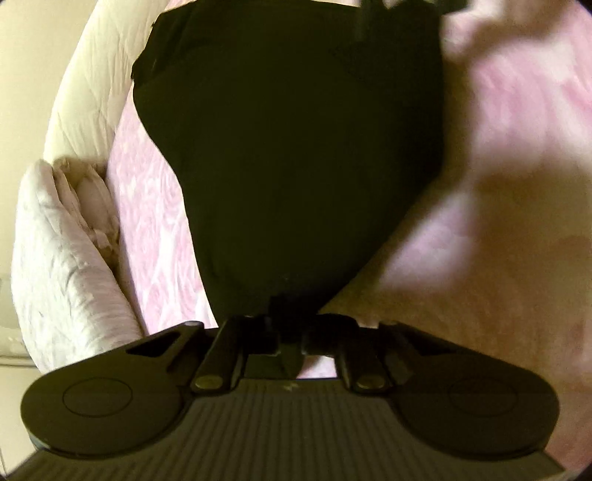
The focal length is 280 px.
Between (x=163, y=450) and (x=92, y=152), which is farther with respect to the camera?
(x=92, y=152)

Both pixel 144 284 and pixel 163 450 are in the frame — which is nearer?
pixel 163 450

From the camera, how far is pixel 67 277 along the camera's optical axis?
1.404ft

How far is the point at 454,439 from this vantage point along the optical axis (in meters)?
0.04

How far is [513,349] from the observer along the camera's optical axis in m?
0.10

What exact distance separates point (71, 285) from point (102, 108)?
2.063ft

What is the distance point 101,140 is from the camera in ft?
2.48

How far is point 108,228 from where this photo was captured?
0.61 metres

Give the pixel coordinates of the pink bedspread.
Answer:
[518,129]

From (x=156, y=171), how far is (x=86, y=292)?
0.26 m

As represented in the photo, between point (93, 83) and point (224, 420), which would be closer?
point (224, 420)

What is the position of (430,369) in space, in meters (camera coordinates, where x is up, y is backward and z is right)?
(-0.036, -0.062, 0.038)

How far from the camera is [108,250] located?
54.7 centimetres

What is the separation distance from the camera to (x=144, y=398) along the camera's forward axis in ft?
0.17

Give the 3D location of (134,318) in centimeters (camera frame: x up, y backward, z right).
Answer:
(-14.2, -42.3, -27.5)

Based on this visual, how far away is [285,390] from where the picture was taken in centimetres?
6.0

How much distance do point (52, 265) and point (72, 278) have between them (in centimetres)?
10.7

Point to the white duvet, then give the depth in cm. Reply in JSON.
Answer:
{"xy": [62, 259], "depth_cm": 43.8}

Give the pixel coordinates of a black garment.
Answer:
(296, 147)

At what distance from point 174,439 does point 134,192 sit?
0.61m
